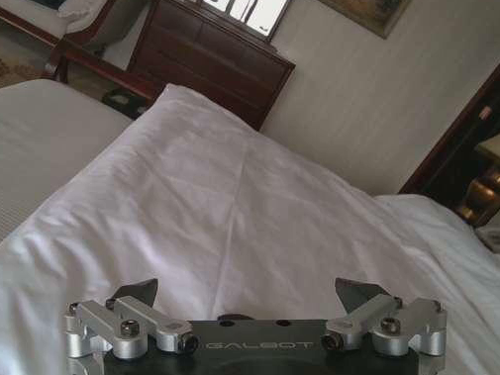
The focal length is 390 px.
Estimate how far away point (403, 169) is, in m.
3.718
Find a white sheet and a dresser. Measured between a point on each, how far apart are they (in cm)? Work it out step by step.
White sheet: at (195, 202), depth ≈ 85.5 cm
Dresser: at (188, 47), depth ≈ 294.1 cm
Gap across the image ≈ 116.1 cm
Depth gap = 294.1 - 85.5 = 208.6 cm
Total distance = sqrt(gap across the image^2 + depth gap^2) = sqrt(116.1^2 + 208.6^2) = 238.7 cm
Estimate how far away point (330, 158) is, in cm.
371.9
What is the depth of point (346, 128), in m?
3.595
